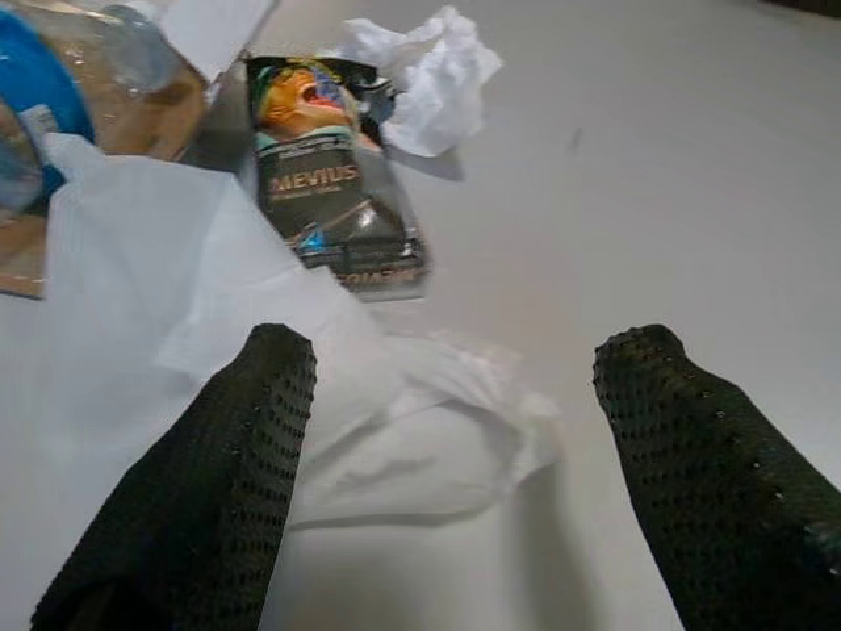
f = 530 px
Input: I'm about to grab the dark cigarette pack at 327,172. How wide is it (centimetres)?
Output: 4.8 cm.
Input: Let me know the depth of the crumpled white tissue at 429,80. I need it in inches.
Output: 9.1 in.
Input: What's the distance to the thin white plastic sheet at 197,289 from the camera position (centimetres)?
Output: 12.4 cm.
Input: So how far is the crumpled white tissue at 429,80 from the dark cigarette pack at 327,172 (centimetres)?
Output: 8.7 cm.
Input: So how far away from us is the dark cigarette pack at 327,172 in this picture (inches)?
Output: 6.8 in.
